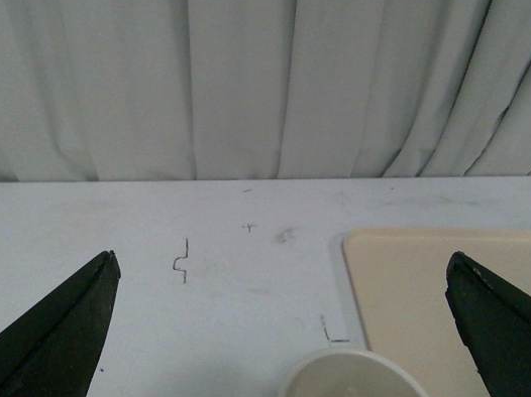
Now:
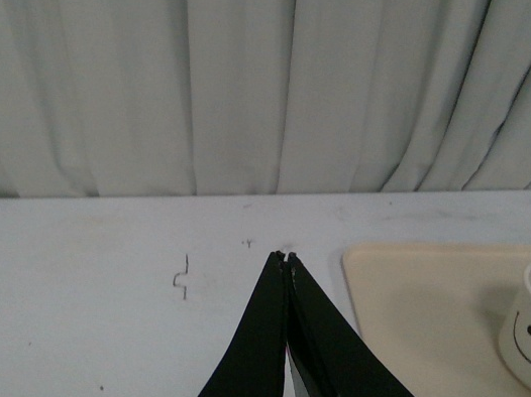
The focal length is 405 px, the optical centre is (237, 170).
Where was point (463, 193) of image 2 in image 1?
[466, 179]
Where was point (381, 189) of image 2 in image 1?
[382, 174]
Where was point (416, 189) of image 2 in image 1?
[418, 175]
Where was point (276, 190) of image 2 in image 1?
[276, 175]
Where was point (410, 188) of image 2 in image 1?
[412, 174]
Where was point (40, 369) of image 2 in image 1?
hidden
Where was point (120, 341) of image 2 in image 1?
[120, 323]
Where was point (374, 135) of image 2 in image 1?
[376, 119]
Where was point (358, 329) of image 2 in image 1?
[358, 314]
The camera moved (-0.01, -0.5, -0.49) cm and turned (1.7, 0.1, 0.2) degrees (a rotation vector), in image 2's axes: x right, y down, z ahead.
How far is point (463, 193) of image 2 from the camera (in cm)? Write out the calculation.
Match in image 1: (466, 179)
Lens distortion: small
Without the rotation = (466, 179) rotated by (-1.7, -0.1, -0.2) degrees = (465, 190)
Parallax in y = 190 − 193 = -3 px, too small to triangulate
Depth by eye ≈ 63.0 cm
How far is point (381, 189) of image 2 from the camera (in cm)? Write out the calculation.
Match in image 1: (382, 174)
Lens distortion: small
Without the rotation = (382, 174) rotated by (-1.7, -0.1, -0.2) degrees = (381, 186)
Parallax in y = 186 − 189 = -3 px, too small to triangulate
Depth by eye ≈ 62.0 cm
